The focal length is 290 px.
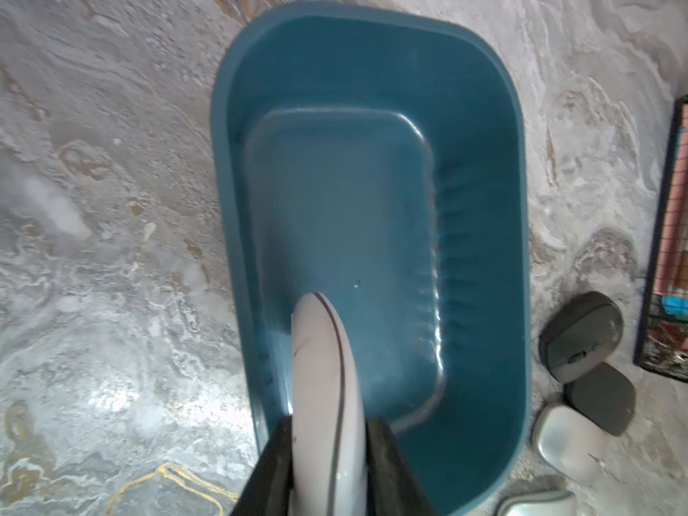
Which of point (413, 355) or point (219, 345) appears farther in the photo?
point (413, 355)

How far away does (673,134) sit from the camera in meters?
0.358

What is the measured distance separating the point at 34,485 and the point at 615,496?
22.16 inches

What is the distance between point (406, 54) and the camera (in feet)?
0.501

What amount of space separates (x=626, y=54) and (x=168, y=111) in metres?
0.431

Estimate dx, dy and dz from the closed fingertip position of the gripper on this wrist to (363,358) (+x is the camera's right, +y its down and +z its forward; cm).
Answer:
(1.8, 1.6, 11.3)

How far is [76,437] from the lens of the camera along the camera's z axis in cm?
14.2

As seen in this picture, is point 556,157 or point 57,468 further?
point 556,157

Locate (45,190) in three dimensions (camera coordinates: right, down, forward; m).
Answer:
(-0.145, -0.031, 0.133)

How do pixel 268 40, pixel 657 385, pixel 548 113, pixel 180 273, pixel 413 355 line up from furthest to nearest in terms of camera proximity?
pixel 657 385 > pixel 548 113 > pixel 413 355 > pixel 180 273 > pixel 268 40

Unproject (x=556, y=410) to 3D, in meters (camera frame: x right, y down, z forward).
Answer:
(0.204, 0.138, 0.287)

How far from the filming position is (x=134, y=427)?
15.3 cm

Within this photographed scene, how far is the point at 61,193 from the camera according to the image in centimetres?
13.6

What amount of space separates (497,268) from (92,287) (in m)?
0.231

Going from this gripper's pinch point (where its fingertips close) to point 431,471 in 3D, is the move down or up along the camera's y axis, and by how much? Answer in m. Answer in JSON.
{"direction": "down", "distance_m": 0.078}

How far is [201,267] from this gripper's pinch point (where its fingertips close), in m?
0.113

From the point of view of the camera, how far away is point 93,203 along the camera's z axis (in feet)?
0.463

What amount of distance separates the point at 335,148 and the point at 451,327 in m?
0.150

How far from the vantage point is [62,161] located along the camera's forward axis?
135 millimetres

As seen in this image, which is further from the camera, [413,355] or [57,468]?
[413,355]

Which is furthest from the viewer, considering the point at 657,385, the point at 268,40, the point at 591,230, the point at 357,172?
the point at 657,385

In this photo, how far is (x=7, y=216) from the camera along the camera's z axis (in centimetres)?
12.8

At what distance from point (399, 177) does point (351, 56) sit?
84mm

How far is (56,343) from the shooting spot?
0.137 m

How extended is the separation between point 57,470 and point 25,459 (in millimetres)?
15

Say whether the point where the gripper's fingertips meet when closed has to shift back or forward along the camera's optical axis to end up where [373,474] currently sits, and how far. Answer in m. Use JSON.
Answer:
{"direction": "back", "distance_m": 0.024}

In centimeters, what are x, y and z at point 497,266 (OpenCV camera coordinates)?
(9.7, 0.6, 18.8)
